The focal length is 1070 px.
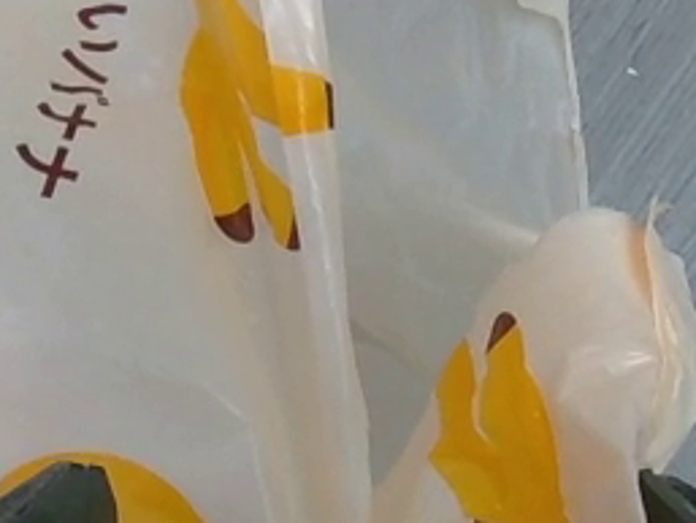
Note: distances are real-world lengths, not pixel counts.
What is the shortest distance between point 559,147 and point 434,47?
0.159 feet

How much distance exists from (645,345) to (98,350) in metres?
0.082

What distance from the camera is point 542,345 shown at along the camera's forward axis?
13.8 centimetres

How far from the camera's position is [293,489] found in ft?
0.524

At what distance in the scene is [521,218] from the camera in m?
0.326

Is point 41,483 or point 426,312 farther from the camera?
point 426,312

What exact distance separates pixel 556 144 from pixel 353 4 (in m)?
0.075

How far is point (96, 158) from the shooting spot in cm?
16.4

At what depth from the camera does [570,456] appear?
0.443ft

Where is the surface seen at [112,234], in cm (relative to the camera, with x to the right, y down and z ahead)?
(-3.6, -0.4, 16.3)

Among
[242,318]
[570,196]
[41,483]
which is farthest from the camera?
[570,196]

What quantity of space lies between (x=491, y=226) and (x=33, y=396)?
0.613ft

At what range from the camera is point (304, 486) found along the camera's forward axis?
159 mm

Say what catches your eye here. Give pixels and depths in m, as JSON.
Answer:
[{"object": "bag", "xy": [537, 464], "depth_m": 0.139}]

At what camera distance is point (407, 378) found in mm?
327

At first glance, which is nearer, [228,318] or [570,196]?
[228,318]

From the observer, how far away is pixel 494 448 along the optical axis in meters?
0.143

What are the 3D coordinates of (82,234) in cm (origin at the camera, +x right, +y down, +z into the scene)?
(-4.0, -0.4, 16.4)
